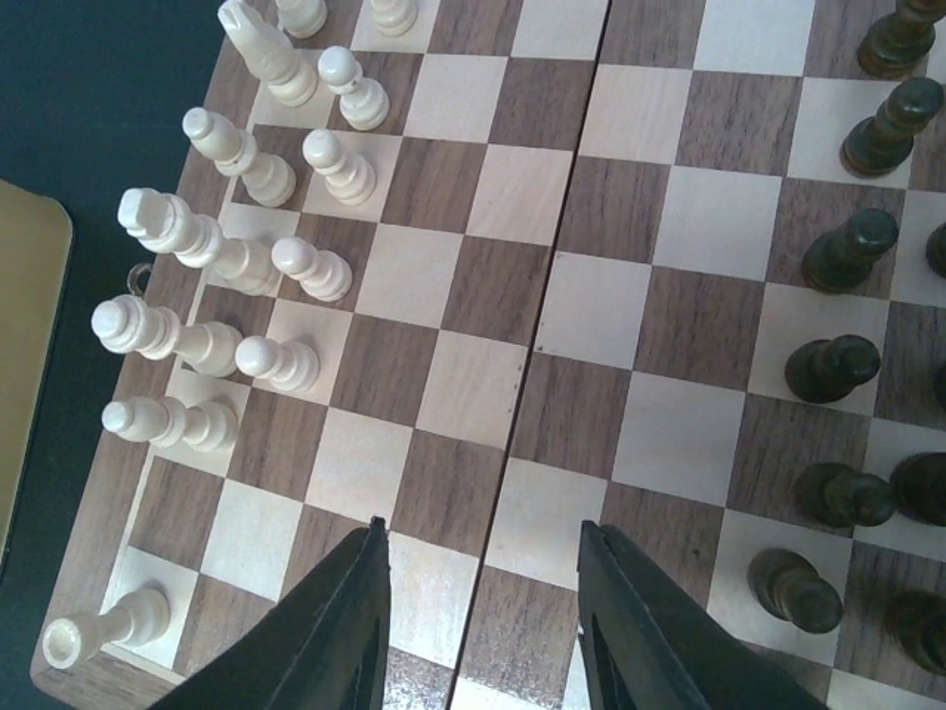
which direction should the robot hand go, and how much, to face the board seen at column 577, row 311 straight on
[cm] Answer: right by 2.7cm and up by 1.1cm
What move in the plane perpendicular to the gripper's axis makes the tool tip face the pale pawn seen at column 362, row 96 head-on in cm? Answer: left by 3.8cm and up by 6.6cm
Report the distance the board seen at column 577, row 311 lies ahead of the fingertips along the gripper's heading. [cm] Answer: 8.4cm
Along the approach vector, what's the offset from the TCP to the pale pawn seen at column 362, row 96 in cm? Answer: 12.9cm
